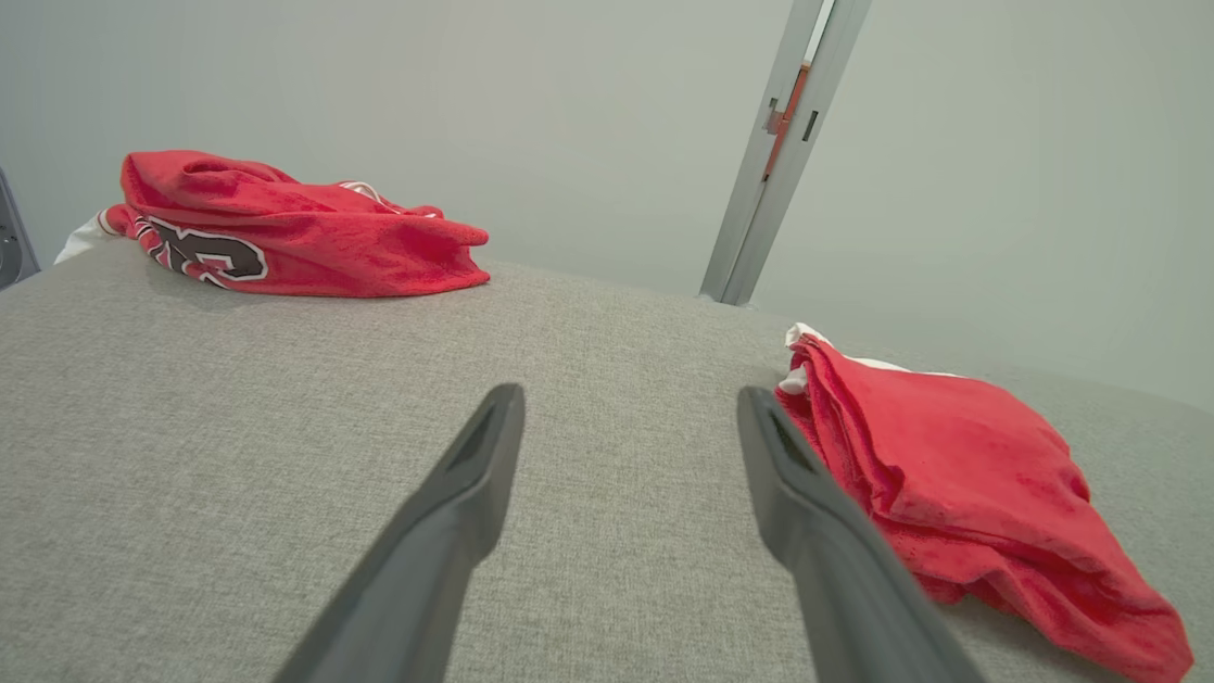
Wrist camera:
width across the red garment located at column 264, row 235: 2.5 inches
